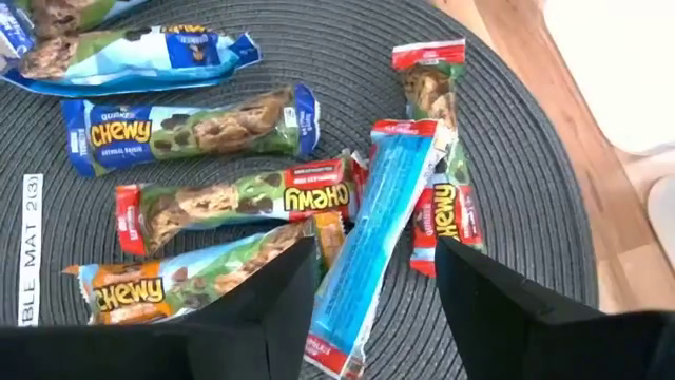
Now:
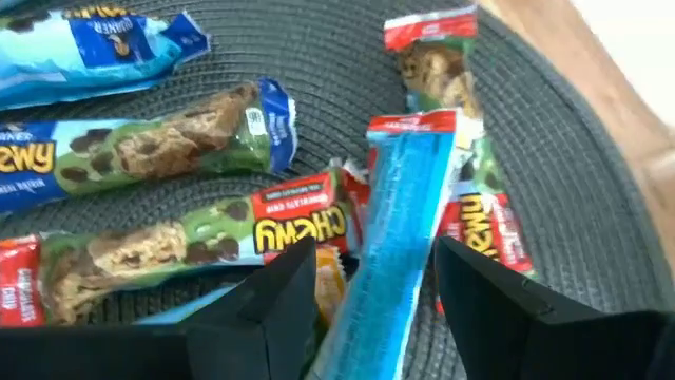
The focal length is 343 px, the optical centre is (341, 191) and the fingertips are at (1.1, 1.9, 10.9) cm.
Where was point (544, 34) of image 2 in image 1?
[526, 64]
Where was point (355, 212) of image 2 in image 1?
[357, 189]
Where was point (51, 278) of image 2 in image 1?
[150, 212]
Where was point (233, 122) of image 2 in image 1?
[274, 117]
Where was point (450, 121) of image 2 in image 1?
[432, 129]
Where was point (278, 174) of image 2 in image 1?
[303, 157]
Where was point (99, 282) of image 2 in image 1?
[180, 219]
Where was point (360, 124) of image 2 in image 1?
[368, 124]
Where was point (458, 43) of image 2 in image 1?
[447, 69]
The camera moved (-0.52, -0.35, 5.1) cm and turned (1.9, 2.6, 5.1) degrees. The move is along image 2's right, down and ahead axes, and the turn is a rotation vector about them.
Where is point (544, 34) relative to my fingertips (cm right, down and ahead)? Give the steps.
Same point in image 1: (526, 64)
Lens distortion: small
Without the rotation = (526, 64) rotated by (-1.9, -2.6, -5.1) degrees = (493, 65)
Disparity in x = 493 - 544 = -51 px
Pixels from centre = 493 - 341 = 152 px
Depth = (focal length * move right - pixels from centre * move ahead) / disparity = (343 * (-0.52) - 152 * 5.1) / (-51) = (-178.36 - 775.2) / (-51) = -953.56 / (-51) = 18.7 cm
Right of the camera ~ 11.2 cm
Down from the camera ~ -8.7 cm
From the fingertips = (right, down, depth) - fingertips = (11.2, -8.7, 18.7) - (1.1, 1.9, 10.9) = (10.1, -10.6, 7.8) cm
Between the fingers? no
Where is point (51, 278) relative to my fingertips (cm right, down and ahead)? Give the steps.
Same point in image 1: (150, 212)
Lens distortion: small
Without the rotation = (150, 212) rotated by (-1.9, -2.6, -5.1) degrees = (132, 242)
Disparity in x = 132 - 51 = 81 px
Pixels from centre = 132 - 341 = -209 px
Depth = (focal length * move right - pixels from centre * move ahead) / disparity = (343 * (-0.52) - (-209) * 5.1) / 81 = (-178.36 - (-1065.9)) / 81 = 887.54 / 81 = 11.0 cm
Right of the camera = (x - centre x) * depth / focal length = (51 - 341) * 11.0 / 343 = -9.3 cm
Down from the camera = (y - centre y) * depth / focal length = (278 - 191) * 11.0 / 343 = 2.8 cm
From the fingertips = (right, down, depth) - fingertips = (-9.3, 2.8, 11.0) - (1.1, 1.9, 10.9) = (-10.4, 0.9, 0.1) cm
Between the fingers? no
